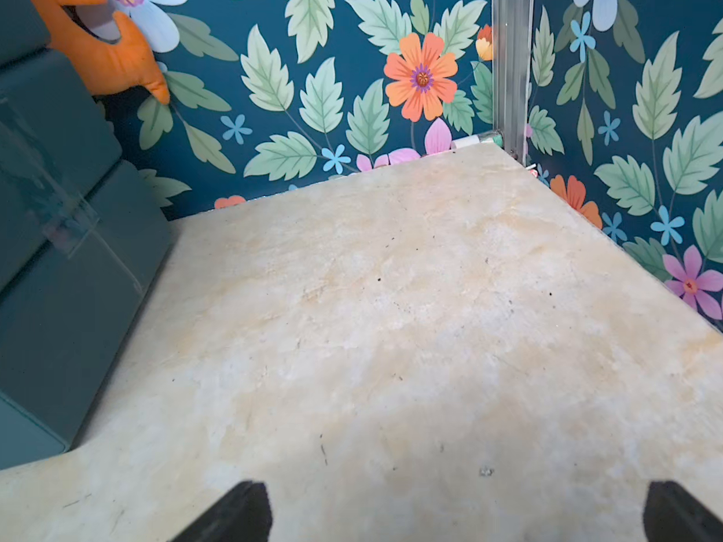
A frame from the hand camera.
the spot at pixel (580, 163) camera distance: 0.372 m
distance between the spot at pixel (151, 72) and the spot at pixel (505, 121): 0.366 m
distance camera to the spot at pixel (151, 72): 0.400 m
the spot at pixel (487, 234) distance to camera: 0.336 m
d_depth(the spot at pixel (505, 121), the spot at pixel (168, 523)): 0.249 m
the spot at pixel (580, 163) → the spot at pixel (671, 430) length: 0.280 m
